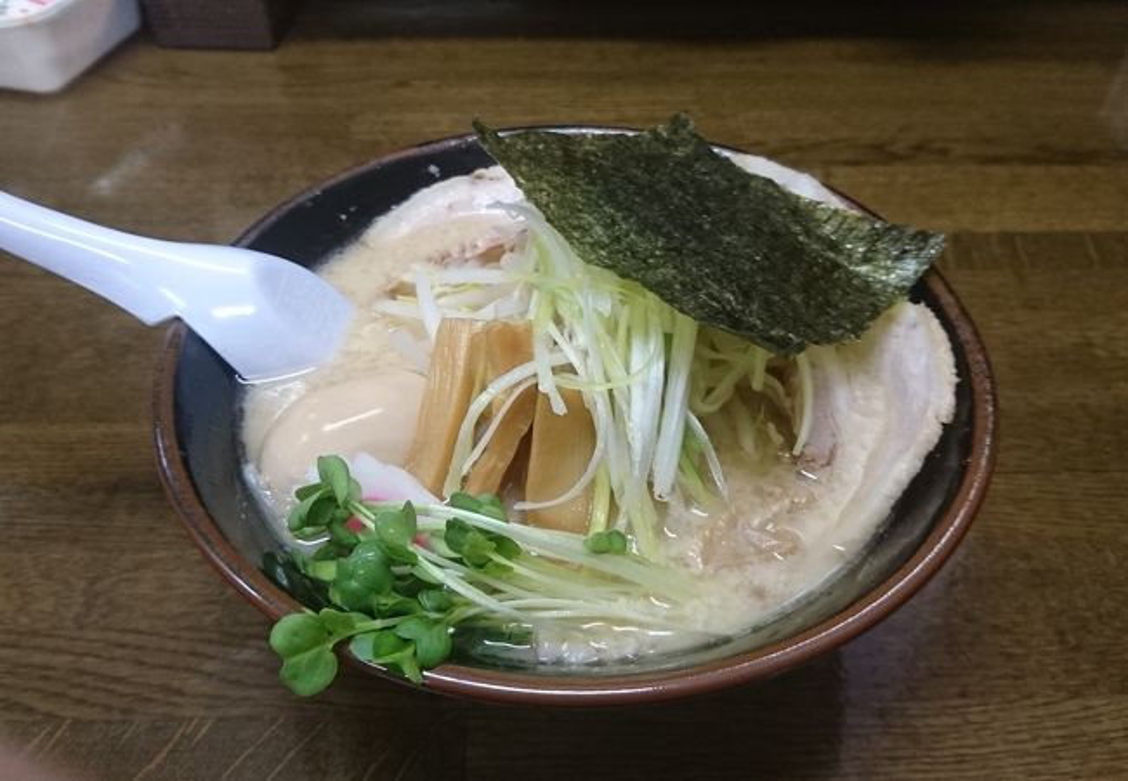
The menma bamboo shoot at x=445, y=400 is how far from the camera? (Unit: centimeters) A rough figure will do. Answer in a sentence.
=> The menma bamboo shoot at x=445, y=400 appears at a camera distance of 40 cm.
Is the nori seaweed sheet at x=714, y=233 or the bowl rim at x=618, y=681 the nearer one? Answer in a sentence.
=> In the comparison between the nori seaweed sheet at x=714, y=233 and the bowl rim at x=618, y=681, the closer to the camera is the bowl rim.
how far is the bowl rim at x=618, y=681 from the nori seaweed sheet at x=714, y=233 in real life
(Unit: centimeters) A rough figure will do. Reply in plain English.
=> Straight-line distance, the nori seaweed sheet at x=714, y=233 to the bowl rim at x=618, y=681: 13 cm.
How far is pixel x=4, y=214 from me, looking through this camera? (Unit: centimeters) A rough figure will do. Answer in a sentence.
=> The picture puts pixel x=4, y=214 at a depth of 41 cm.
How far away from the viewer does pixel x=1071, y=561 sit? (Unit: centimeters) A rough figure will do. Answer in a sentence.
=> From the lens, pixel x=1071, y=561 is about 44 cm away.
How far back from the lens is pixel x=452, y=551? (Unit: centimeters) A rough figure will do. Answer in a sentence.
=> The estimated depth of pixel x=452, y=551 from the camera is 37 cm.
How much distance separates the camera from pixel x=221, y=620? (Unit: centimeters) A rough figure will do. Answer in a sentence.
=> Pixel x=221, y=620 appears at a camera distance of 42 cm.
